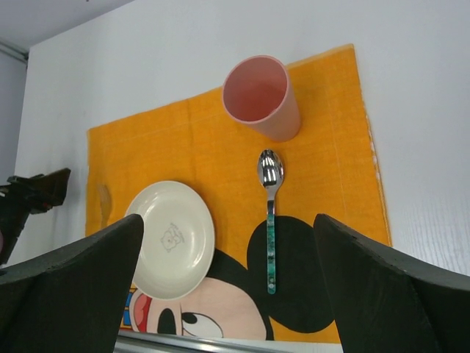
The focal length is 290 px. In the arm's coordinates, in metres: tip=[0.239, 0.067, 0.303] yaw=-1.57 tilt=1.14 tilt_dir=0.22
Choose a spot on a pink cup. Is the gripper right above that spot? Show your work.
Pink cup: pixel (258, 98)
Going straight down, the gripper lands at: (317, 234)
Error right in the picture ≈ -0.063 m
Error up in the picture ≈ 0.193 m
Picture right, in the arm's axes = (cos(yaw), sin(yaw)) = (cos(-1.57), sin(-1.57)) = (0.001, -1.000)
Picture up, in the arm's axes = (-sin(yaw), cos(yaw)) = (1.000, 0.001)
Move = error right × picture right + error up × picture up = -0.063 × (0.001, -1.000) + 0.193 × (1.000, 0.001) = (0.193, 0.063) m
New position = tip + move = (0.239, 0.067) + (0.193, 0.063) = (0.432, 0.130) m
Length of the move = √(0.193² + 0.063²) = 0.203 m
Lined up (within 0.02 m)? 0.203 ≥ 0.02, so no
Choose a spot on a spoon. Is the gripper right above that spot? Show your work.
Spoon: pixel (269, 167)
Going straight down, the gripper lands at: (317, 234)
Error right in the picture ≈ -0.060 m
Error up in the picture ≈ 0.098 m
Picture right, in the arm's axes = (cos(yaw), sin(yaw)) = (cos(-1.57), sin(-1.57)) = (0.001, -1.000)
Picture up, in the arm's axes = (-sin(yaw), cos(yaw)) = (1.000, 0.001)
Move = error right × picture right + error up × picture up = -0.060 × (0.001, -1.000) + 0.098 × (1.000, 0.001) = (0.098, 0.060) m
New position = tip + move = (0.239, 0.067) + (0.098, 0.060) = (0.337, 0.127) m
Length of the move = √(0.098² + 0.060²) = 0.115 m
Lined up (within 0.02 m)? 0.115 ≥ 0.02, so no
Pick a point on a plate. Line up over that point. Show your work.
Plate: pixel (178, 243)
Going straight down, the gripper lands at: (317, 234)
Error right in the picture ≈ -0.236 m
Error up in the picture ≈ -0.013 m
Picture right, in the arm's axes = (cos(yaw), sin(yaw)) = (cos(-1.57), sin(-1.57)) = (0.001, -1.000)
Picture up, in the arm's axes = (-sin(yaw), cos(yaw)) = (1.000, 0.001)
Move = error right × picture right + error up × picture up = -0.236 × (0.001, -1.000) + (-0.013) × (1.000, 0.001) = (-0.013, 0.236) m
New position = tip + move = (0.239, 0.067) + (-0.013, 0.236) = (0.226, 0.303) m
Length of the move = √((-0.013)² + 0.236²) = 0.236 m
Lined up before the move (within 0.02 m)? 0.236 ≥ 0.02, so no
